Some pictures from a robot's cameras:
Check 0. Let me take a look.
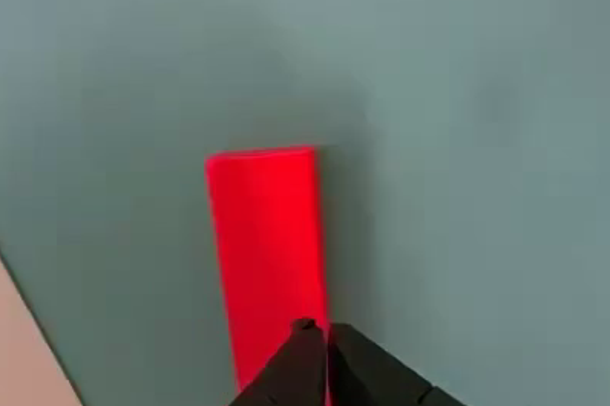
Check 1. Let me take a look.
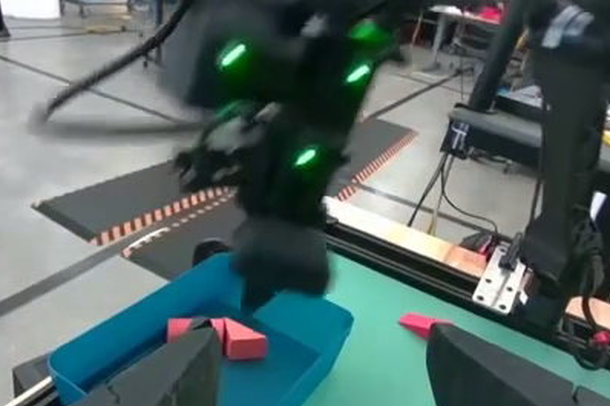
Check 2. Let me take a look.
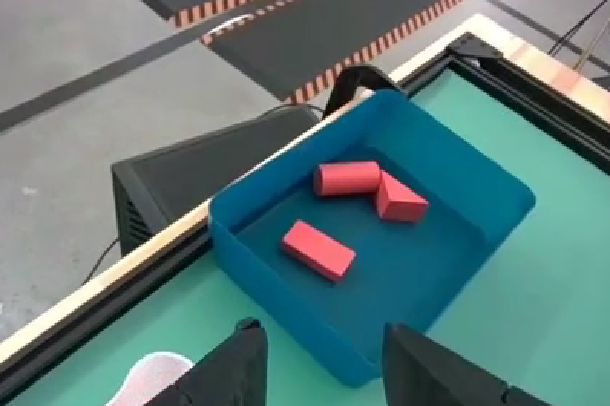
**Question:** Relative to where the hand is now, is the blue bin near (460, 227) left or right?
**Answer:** Right

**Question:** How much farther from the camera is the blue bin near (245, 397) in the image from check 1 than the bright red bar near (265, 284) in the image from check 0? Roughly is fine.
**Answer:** 368 millimeters

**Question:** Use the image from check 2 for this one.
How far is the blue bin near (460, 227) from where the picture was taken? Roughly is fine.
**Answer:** About 494 millimeters

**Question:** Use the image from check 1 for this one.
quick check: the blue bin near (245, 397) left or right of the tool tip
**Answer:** Left

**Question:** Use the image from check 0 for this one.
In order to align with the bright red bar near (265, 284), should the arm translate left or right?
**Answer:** Left

